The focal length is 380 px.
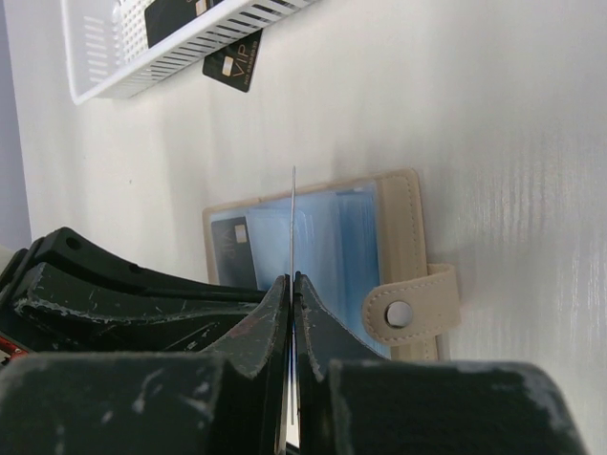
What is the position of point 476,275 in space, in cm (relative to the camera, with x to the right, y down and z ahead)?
(6.8, 1.9, 14.7)

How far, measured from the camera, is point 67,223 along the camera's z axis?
49.7 cm

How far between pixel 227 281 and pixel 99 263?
0.274 feet

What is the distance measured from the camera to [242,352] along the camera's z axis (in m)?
0.075

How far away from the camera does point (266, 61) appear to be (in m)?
0.217

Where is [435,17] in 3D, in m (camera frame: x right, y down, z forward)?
(0.053, -0.084, 0.149)

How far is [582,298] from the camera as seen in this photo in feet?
0.406

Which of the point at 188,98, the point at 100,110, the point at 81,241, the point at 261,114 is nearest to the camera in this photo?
the point at 81,241

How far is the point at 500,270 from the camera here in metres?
0.140

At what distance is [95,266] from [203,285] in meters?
0.054

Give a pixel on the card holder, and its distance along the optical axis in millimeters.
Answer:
(403, 228), 162 millimeters

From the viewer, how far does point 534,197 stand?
131 millimetres

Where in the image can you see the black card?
(292, 243)

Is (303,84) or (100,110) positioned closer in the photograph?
(303,84)

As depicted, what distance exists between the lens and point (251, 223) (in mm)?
229

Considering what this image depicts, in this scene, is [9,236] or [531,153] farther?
[9,236]

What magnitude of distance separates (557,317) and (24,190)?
81.5 centimetres

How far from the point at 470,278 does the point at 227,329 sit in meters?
0.128

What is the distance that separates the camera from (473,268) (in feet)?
0.482
